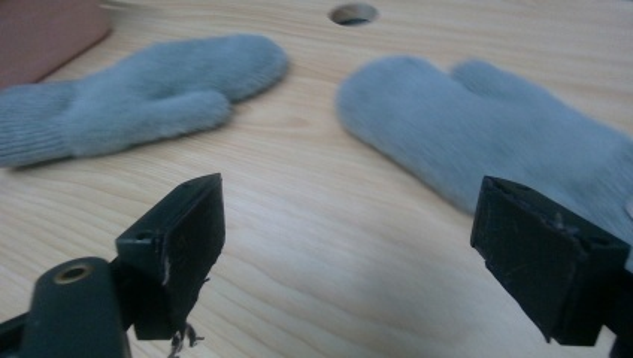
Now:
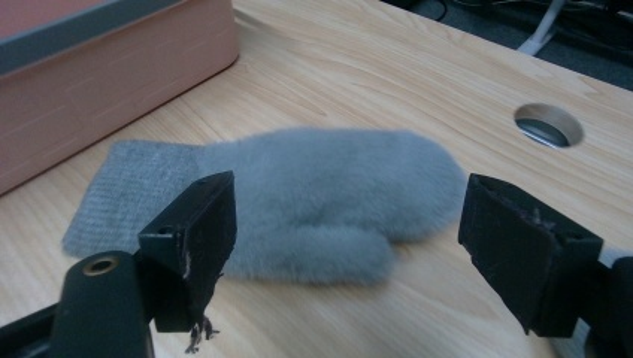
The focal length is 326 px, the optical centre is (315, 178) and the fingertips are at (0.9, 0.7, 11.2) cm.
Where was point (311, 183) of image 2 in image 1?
[160, 71]
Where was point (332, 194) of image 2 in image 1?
[176, 75]
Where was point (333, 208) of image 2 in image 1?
[178, 85]
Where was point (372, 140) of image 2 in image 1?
[207, 41]
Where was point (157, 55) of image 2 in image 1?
[29, 27]
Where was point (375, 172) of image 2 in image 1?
[208, 56]
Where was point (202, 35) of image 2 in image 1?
[67, 8]
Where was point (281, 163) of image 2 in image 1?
[136, 66]
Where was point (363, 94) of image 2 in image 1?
[216, 29]
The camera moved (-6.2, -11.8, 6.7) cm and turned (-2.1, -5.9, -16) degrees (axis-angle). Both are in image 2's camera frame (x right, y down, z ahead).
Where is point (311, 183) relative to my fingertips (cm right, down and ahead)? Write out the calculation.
Same point in image 1: (160, 71)
Lens distortion: small
With the camera's turn undone = (160, 71) rotated by (2.1, 5.9, 16) degrees = (233, 29)
Parallax in y = 29 - 183 = -154 px
Pixels from centre = 29 - 178 = -149 px
Depth = (focal length · move down - pixels from centre · move ahead) / parallax = (326 · (-11.8) - (-149) · 6.7) / (-154) = (-3846.8 - (-998.3)) / (-154) = -2848.5 / (-154) = 18.5 cm
Right of the camera = (x - centre x) · depth / focal length = (311 - 315) · 18.5 / 326 = -0.2 cm
Down from the camera = (y - centre y) · depth / focal length = (183 - 178) · 18.5 / 326 = 0.3 cm
Offset = (right, down, depth) - fingertips = (-0.2, 0.3, 18.5) - (0.9, 0.7, 11.2) = (-1.1, -0.4, 7.3) cm
Would the fingertips close on that exact spot? no
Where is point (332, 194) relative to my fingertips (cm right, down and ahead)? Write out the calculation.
Same point in image 1: (176, 75)
Lens distortion: small
With the camera's turn undone = (176, 75) rotated by (2.1, 5.9, 16) degrees = (246, 36)
Parallax in y = 36 - 194 = -158 px
Pixels from centre = 36 - 178 = -142 px
Depth = (focal length · move down - pixels from centre · move ahead) / parallax = (326 · (-11.8) - (-142) · 6.7) / (-158) = (-3846.8 - (-951.4)) / (-158) = -2895.4 / (-158) = 18.3 cm
Right of the camera = (x - centre x) · depth / focal length = (332 - 315) · 18.3 / 326 = 1.0 cm
Down from the camera = (y - centre y) · depth / focal length = (194 - 178) · 18.3 / 326 = 0.9 cm
Offset = (right, down, depth) - fingertips = (1.0, 0.9, 18.3) - (0.9, 0.7, 11.2) = (0.1, 0.2, 7.1) cm
Would the fingertips close on that exact spot? no
